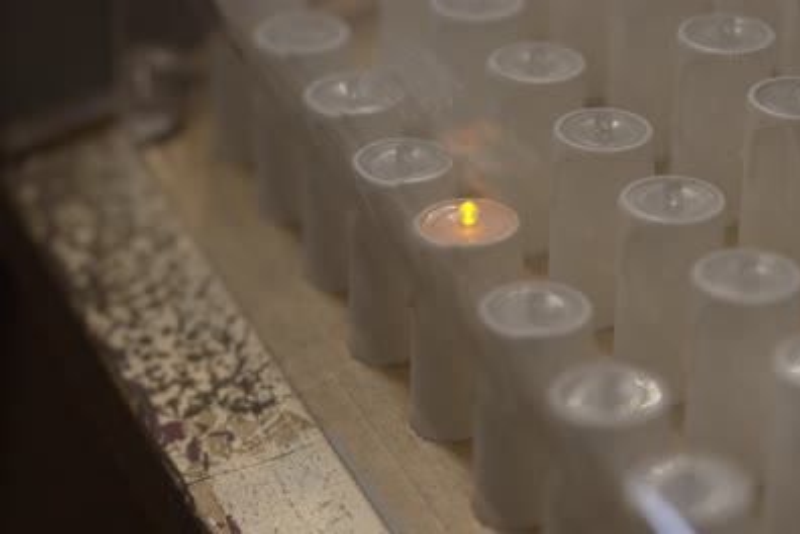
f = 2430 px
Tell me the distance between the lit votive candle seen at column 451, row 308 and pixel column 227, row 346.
Roughly 5.5 inches.
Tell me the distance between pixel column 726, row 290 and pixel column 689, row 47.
Roughly 5.5 inches.
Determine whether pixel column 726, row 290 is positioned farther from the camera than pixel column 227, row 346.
No.
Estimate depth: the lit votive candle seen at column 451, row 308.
Roughly 31.2 inches.
